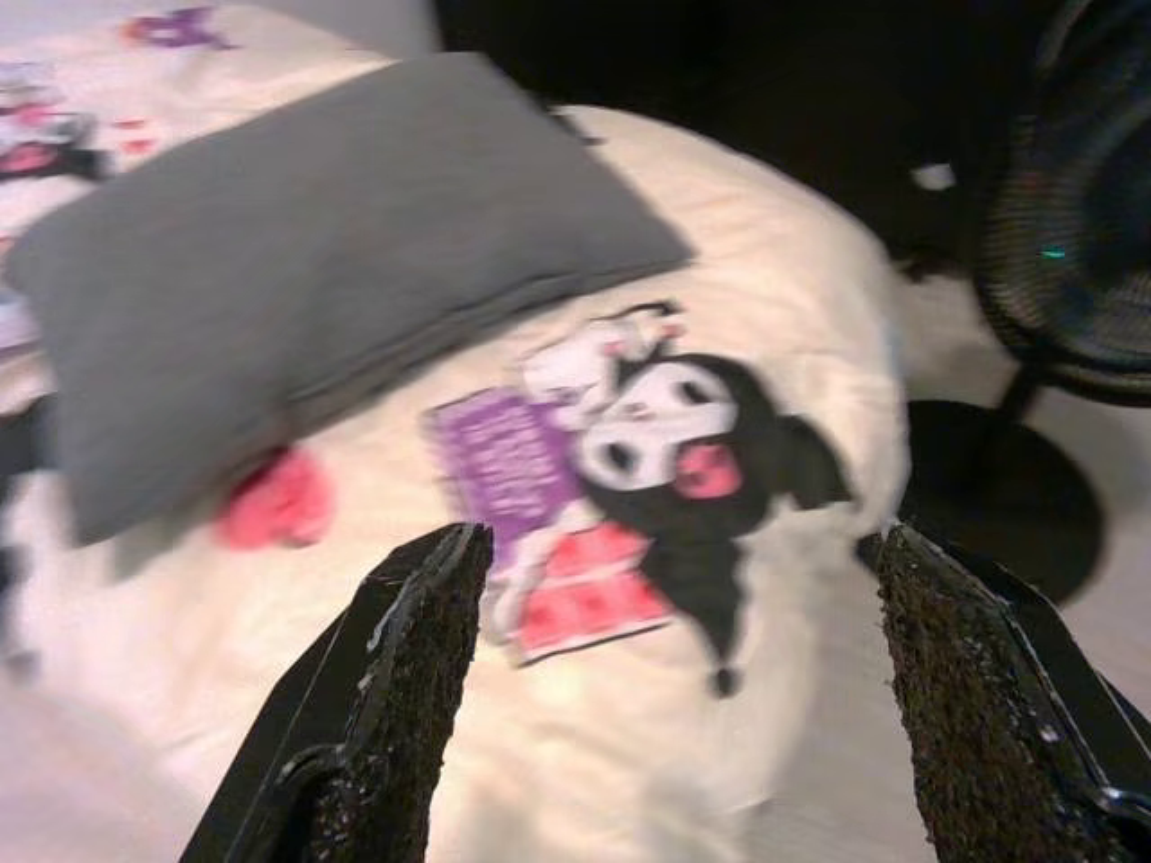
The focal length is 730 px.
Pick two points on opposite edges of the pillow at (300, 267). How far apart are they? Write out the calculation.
Physical span: about 35.9 cm
Endpoints: (58, 384), (573, 136)
Span in the image = sqrt((573 - 58)^2 + (384 - 136)^2) = 572 px
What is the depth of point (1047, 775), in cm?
6.8
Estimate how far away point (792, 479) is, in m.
0.432
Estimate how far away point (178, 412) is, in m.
0.372
